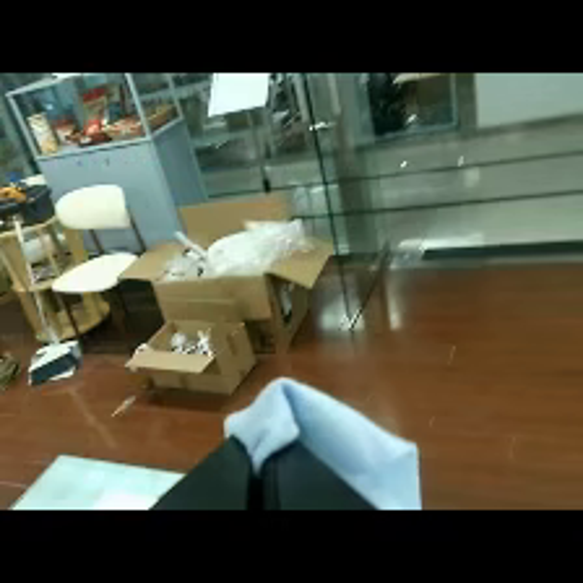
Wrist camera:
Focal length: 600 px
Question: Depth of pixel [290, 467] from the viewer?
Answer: 15.4 centimetres

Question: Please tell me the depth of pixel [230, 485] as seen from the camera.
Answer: 14.7 centimetres

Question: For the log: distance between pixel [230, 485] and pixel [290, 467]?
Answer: 1.7 centimetres

